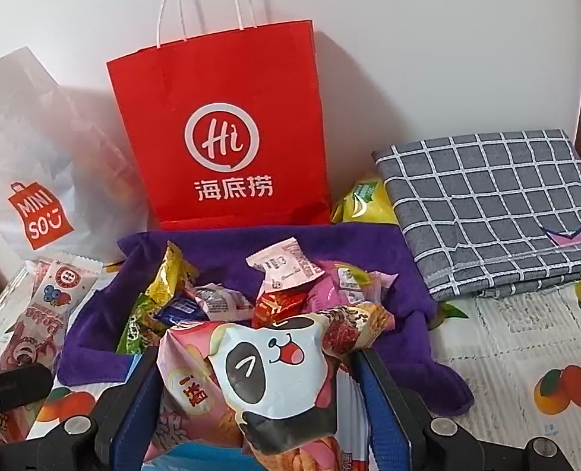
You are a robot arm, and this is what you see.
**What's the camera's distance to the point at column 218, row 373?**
9.3 cm

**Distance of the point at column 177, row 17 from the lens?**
40.5 cm

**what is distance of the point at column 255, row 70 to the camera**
34.8 cm

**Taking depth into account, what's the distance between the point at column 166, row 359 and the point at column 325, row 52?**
44.9 cm

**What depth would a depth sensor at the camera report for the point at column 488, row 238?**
38.7 cm

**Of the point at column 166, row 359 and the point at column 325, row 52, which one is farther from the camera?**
The point at column 325, row 52

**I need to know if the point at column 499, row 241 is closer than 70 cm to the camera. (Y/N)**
Y

